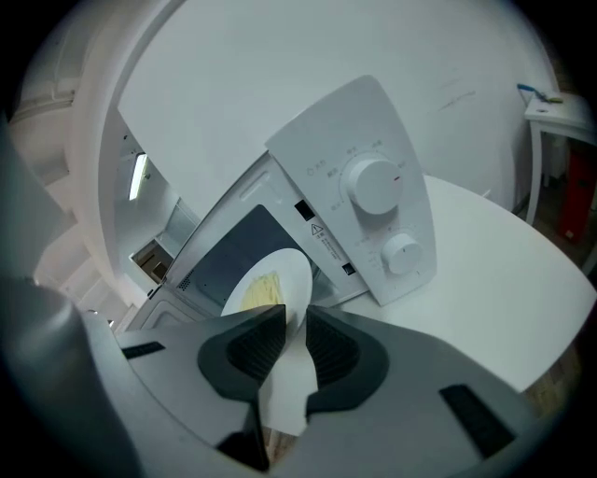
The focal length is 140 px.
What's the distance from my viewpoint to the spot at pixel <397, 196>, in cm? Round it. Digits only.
9
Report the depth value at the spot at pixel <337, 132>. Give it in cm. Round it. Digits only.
8
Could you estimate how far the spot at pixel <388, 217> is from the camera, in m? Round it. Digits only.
0.11
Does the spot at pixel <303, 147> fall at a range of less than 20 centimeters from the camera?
Yes.
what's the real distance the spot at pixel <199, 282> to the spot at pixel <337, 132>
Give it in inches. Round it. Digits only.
15
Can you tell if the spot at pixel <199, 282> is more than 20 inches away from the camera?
No.
